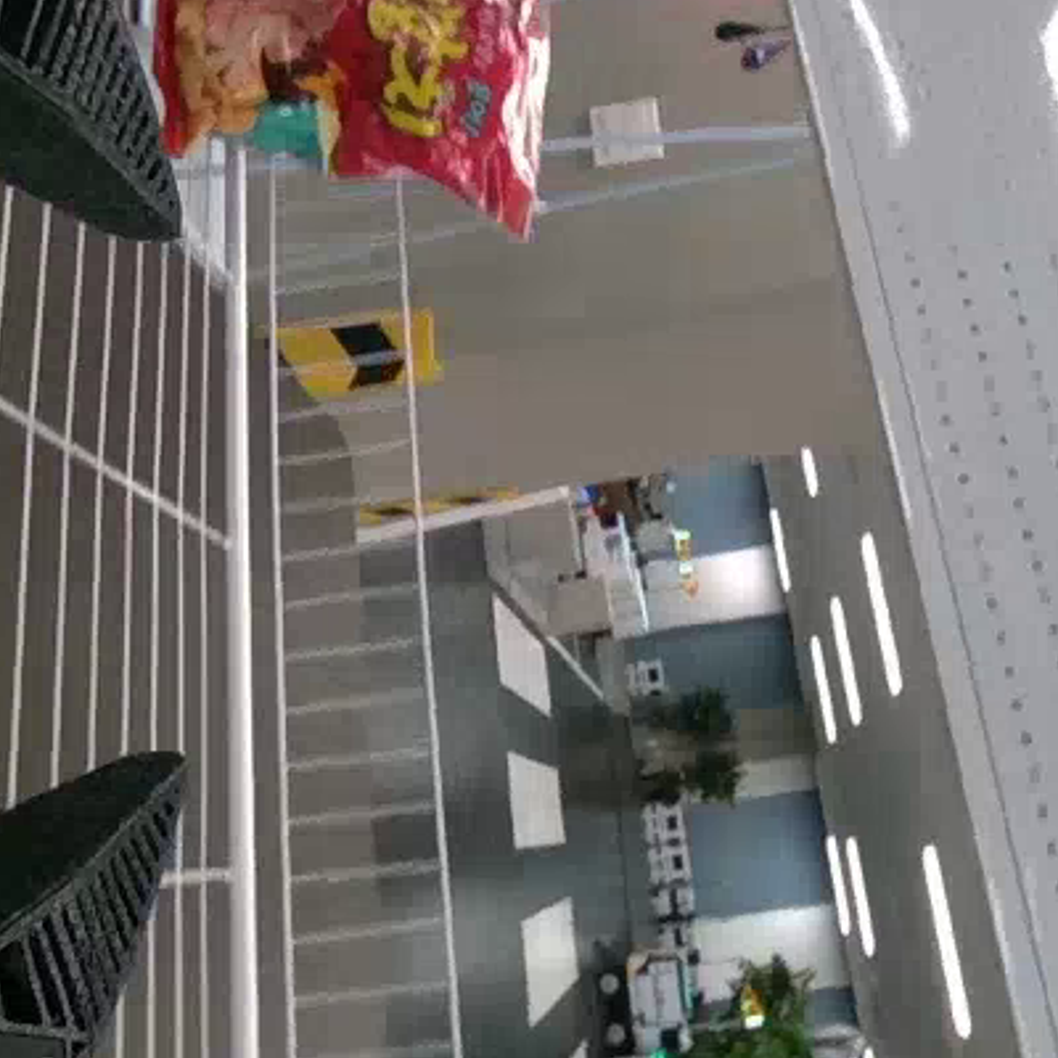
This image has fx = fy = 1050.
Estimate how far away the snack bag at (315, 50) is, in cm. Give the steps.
Actual size: about 20.2 cm
Opposite edges: (159, 14), (540, 104)
Size in pixels = sqrt((540 - 159)^2 + (104 - 14)^2) = 391 px
Distance from the camera = focal length * actual size / size in pixels = 1050 * 20.2 / 391 = 54.2 cm
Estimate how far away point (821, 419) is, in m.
2.210
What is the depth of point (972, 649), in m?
0.493
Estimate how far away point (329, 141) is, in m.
0.565
